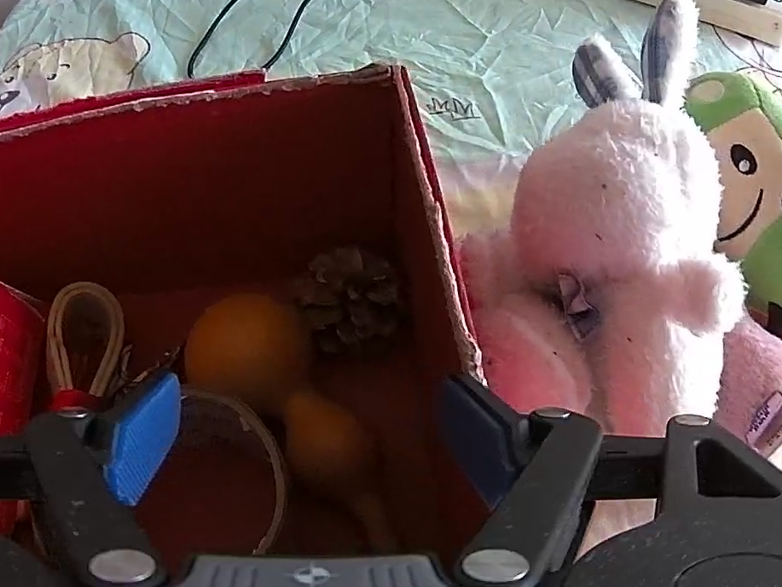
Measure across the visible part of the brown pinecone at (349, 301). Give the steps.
True size ≈ 4.9 cm
Endpoints: (340, 247), (358, 352)
Size in the image = sqrt((358 - 340)^2 + (352 - 247)^2) = 107 px
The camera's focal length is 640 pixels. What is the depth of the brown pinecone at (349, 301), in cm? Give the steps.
Distance = focal length * true size / size in the image = 640 * 4.9 / 107 = 29.3 cm
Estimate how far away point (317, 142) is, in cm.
25.9
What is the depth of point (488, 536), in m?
0.062
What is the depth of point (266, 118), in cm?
24.7
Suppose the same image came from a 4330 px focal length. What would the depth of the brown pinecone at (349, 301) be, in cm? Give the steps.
Distance = focal length * true size / size in the image = 4330 * 4.9 / 107 = 198.3 cm
